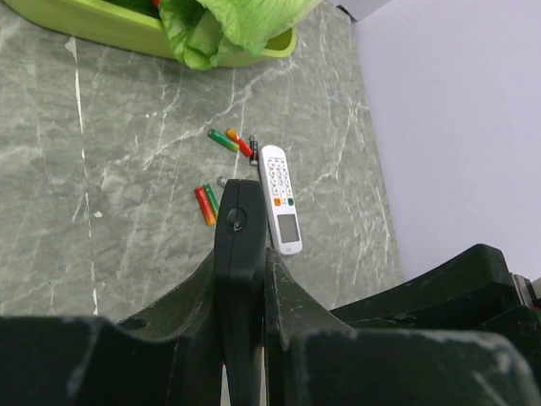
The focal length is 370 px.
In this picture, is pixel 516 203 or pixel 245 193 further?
pixel 516 203

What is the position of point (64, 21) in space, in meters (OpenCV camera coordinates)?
(-0.175, -0.154, 0.313)

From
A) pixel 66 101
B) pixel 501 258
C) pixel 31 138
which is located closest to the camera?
pixel 501 258

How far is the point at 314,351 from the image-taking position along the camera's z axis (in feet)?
0.108

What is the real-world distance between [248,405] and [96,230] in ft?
0.759

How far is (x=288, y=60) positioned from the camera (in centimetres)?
61.5

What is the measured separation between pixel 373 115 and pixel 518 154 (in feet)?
0.949

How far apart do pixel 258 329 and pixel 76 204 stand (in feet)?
0.851

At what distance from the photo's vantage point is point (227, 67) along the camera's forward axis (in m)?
0.500

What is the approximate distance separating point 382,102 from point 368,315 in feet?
2.426

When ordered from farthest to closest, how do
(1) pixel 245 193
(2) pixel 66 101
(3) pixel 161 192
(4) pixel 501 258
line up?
(3) pixel 161 192 → (2) pixel 66 101 → (4) pixel 501 258 → (1) pixel 245 193

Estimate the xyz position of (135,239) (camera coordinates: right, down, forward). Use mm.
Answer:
(-128, 35, 349)

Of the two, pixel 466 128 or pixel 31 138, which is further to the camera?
pixel 466 128

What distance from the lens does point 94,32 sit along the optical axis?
33.8 cm

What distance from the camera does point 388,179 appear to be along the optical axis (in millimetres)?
808

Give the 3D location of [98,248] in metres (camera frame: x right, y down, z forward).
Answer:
(-0.150, 0.040, 0.322)

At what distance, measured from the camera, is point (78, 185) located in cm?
32.2

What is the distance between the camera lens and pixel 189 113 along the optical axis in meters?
0.434

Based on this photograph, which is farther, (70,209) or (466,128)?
(466,128)

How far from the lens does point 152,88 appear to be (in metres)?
0.404

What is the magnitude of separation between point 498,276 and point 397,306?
0.042 meters

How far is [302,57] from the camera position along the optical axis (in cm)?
65.1

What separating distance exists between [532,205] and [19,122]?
734 millimetres
